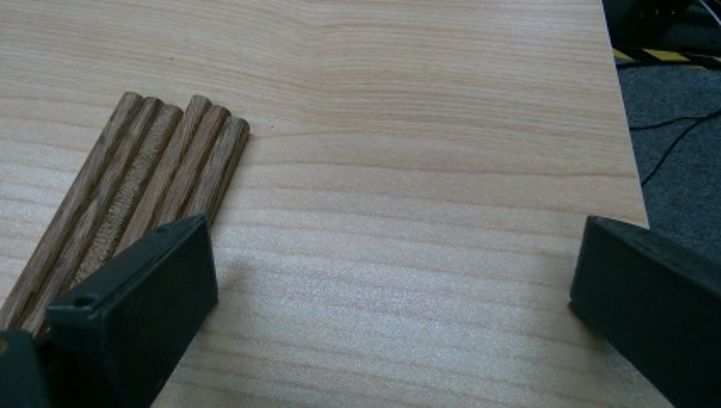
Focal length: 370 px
For this image, determine the depth of point x=614, y=235. Round it. around 0.07 m
Is point x=106, y=104 nearer than 0.05 m to the camera or not? Write 1 for yes and 0 for no. 0
Compute the depth of point x=677, y=22 in camera coordinates. Round it. around 1.00 m
distance camera point x=75, y=226
Round it. around 0.10 m
